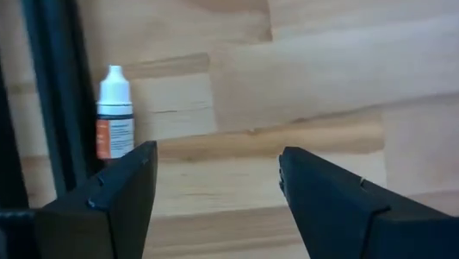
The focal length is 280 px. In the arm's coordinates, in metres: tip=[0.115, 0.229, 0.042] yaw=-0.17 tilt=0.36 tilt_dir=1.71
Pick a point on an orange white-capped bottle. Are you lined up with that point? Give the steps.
Orange white-capped bottle: at (116, 119)
Where the gripper would land: (224, 138)
Offset right in the image ~ -0.063 m
Offset up in the image ~ 0.012 m
Image right, in the arm's axes = (cos(yaw), sin(yaw)) = (cos(-0.17), sin(-0.17)) = (0.986, -0.169)
Image up, in the arm's axes = (-sin(yaw), cos(yaw)) = (0.169, 0.986)
Move = offset right * image right + offset up * image up = -0.063 * (0.986, -0.169) + 0.012 * (0.169, 0.986) = (-0.060, 0.022) m
New position = tip + move = (0.115, 0.229) + (-0.060, 0.022) = (0.055, 0.251) m
Distance to move = sqrt((-0.060)**2 + 0.022**2) = 0.064 m
Lined up (within 0.02 m)? 0.064 >= 0.02, so no
